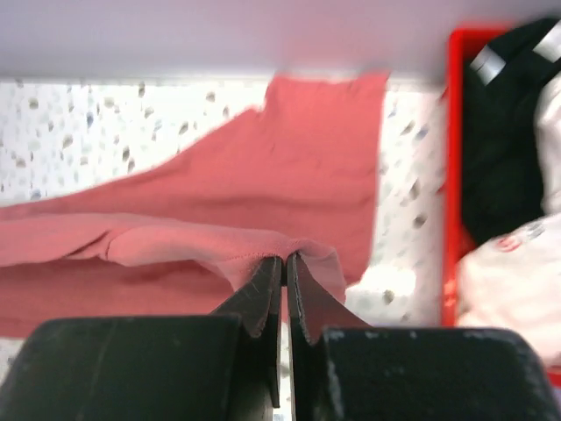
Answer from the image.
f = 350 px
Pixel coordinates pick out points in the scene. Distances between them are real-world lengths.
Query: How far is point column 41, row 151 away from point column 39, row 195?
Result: Approx. 81 millimeters
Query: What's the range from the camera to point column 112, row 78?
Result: Approx. 608 millimeters
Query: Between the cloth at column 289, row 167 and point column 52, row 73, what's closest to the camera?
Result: The cloth at column 289, row 167
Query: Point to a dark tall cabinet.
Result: No dark tall cabinet in this image
